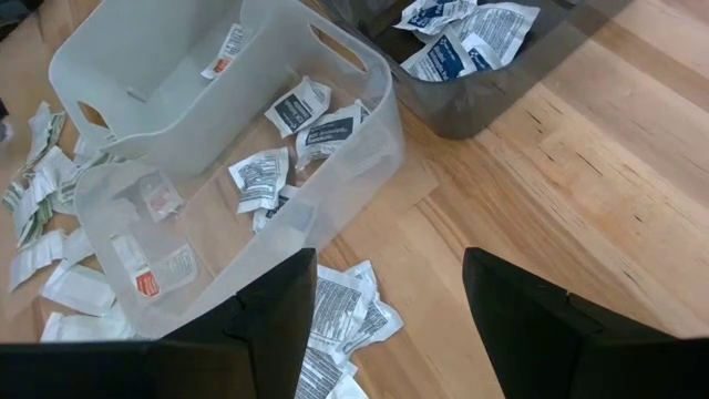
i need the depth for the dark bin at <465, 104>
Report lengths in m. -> The depth of the dark bin at <465, 104> is 0.201 m.
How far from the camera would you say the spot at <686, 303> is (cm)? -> The spot at <686, 303> appears at a camera distance of 17.9 cm.
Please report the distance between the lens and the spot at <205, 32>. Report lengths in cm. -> The z-distance from the camera to the spot at <205, 32> is 35.6 cm.
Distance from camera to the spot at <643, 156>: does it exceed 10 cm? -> Yep
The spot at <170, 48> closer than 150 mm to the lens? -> Nope
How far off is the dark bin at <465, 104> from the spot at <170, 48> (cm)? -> The distance separating the spot at <170, 48> and the dark bin at <465, 104> is roughly 29.7 cm.
